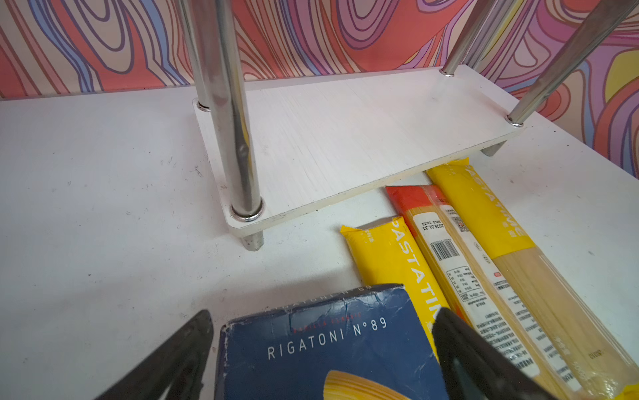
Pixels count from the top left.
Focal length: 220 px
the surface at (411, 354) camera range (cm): 15.7
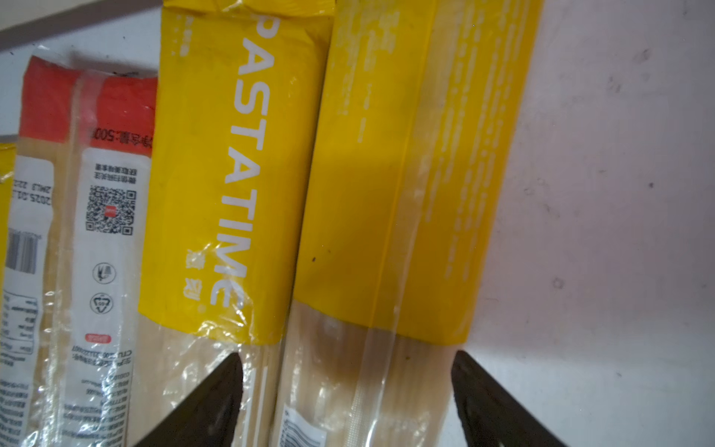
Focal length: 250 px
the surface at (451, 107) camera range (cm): 9.3
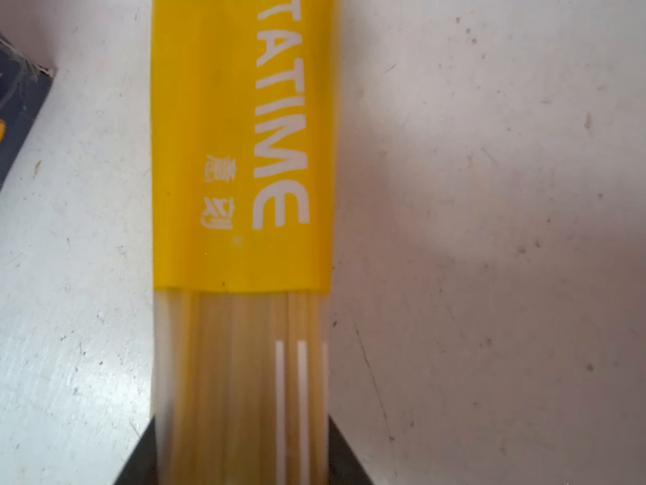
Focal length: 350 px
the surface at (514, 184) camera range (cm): 16.4
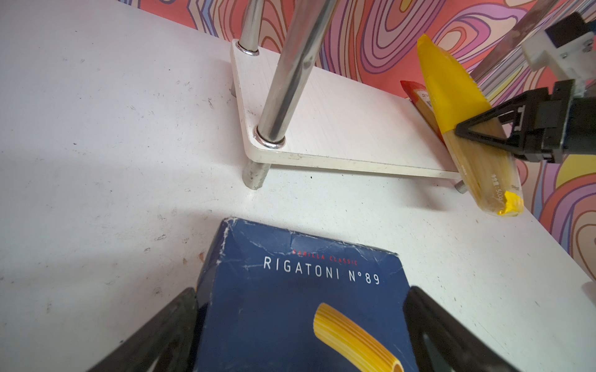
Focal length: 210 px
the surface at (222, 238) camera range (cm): 11.5
